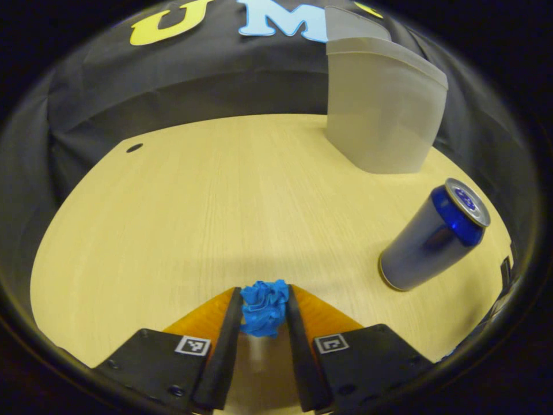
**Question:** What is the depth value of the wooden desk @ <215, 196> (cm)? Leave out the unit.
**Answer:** 24.4

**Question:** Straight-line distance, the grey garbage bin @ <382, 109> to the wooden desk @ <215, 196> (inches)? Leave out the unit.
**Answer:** 11.7

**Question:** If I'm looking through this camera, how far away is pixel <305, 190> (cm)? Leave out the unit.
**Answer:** 25.9

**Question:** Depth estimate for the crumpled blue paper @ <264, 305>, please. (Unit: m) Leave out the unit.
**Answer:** 0.111

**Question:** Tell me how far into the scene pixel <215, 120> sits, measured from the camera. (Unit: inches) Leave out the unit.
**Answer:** 21.1

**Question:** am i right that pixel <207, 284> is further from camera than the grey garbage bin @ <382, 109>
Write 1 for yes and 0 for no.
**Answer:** 0

